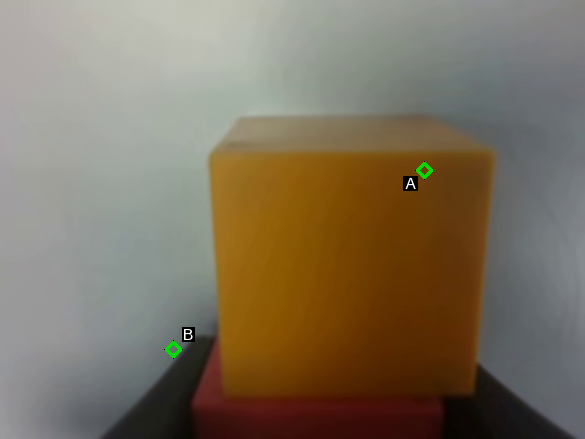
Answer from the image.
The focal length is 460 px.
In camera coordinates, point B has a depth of 4.7 inches.
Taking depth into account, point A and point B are 3.3 inches apart.
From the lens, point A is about 2.7 inches away.
